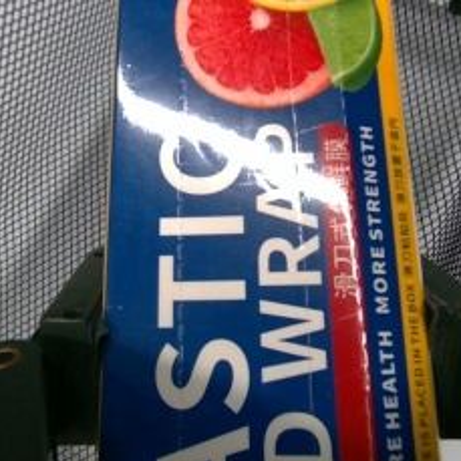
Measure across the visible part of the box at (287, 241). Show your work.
Physical size ≈ 5.4 cm
Edge pixels: (107, 241), (415, 241)
Apparent size = 415 − 107 = 308 px
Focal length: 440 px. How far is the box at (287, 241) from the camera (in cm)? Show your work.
Distance = focal length × physical size / apparent size = 440 × 5.4 / 308 = 7.7 cm
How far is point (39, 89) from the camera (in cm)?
23.2
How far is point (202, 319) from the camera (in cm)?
7.4
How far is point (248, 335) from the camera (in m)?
0.073
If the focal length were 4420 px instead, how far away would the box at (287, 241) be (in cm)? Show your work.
Distance = focal length × physical size / apparent size = 4420 × 5.4 / 308 = 77.5 cm
